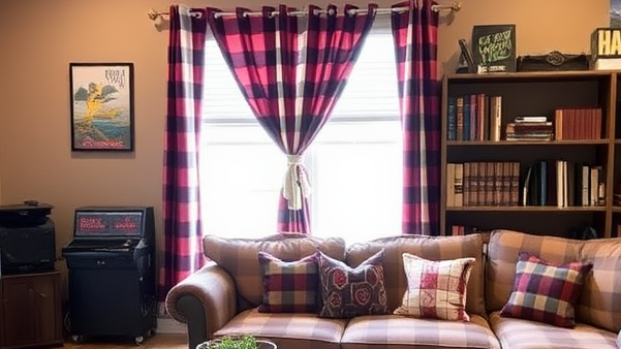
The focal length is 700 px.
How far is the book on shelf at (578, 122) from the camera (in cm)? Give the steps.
Edge pixels: (553, 124), (602, 124)
Real size ≈ 30.7 cm
Size in pixels = 602 - 553 = 49 px
Distance from the camera = focal length · real size / size in pixels = 700 · 30.7 / 49 = 438.6 cm
